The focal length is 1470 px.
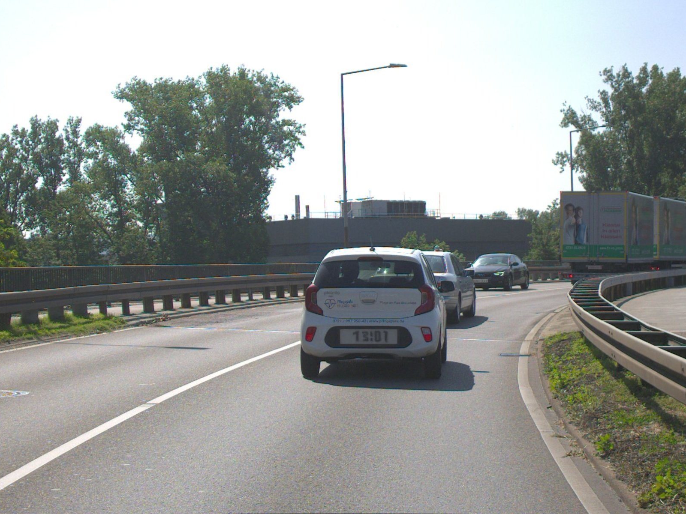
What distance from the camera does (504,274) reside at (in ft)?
180

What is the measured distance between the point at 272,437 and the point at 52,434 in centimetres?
168

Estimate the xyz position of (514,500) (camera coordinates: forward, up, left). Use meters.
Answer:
(8.56, -1.41, -1.00)

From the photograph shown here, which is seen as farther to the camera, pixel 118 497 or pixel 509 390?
pixel 509 390

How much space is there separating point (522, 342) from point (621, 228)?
32.2 meters

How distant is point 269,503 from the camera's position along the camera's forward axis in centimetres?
838

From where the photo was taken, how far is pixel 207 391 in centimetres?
1462

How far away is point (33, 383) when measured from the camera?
15.2 meters

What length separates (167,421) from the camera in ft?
40.0

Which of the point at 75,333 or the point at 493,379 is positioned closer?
the point at 493,379

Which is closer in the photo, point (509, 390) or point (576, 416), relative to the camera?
point (576, 416)

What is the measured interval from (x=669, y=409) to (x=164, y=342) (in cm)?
1121

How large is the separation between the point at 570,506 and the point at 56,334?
15.2 m

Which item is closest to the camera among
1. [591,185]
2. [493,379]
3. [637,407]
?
[637,407]

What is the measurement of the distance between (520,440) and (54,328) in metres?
13.1

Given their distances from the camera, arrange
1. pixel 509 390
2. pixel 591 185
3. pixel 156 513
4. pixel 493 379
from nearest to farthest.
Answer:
pixel 156 513, pixel 509 390, pixel 493 379, pixel 591 185

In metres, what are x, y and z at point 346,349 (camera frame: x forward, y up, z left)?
(15.87, -0.99, -0.04)

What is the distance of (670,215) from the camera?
60.4 metres

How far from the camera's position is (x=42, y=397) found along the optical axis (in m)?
13.8

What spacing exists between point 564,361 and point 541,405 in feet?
9.90

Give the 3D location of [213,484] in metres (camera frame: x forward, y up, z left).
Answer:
(9.13, -1.41, 0.81)

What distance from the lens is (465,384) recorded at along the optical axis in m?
15.7

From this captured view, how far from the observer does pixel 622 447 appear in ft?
32.7
